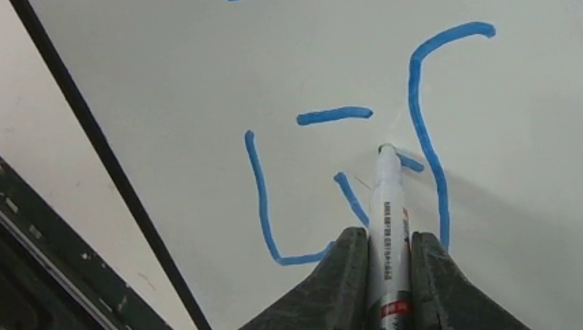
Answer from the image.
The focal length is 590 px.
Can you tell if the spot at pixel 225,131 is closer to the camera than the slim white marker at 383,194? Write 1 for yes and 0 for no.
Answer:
0
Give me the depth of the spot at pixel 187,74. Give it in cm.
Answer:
Roughly 18.1 centimeters from the viewpoint.
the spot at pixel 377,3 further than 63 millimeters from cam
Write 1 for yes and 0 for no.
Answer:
1
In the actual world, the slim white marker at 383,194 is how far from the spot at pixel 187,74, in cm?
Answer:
Close to 7.1 centimeters.
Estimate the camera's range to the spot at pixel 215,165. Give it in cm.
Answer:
Maybe 19.5 centimeters.
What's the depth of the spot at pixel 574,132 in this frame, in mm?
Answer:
Maybe 151 millimeters.
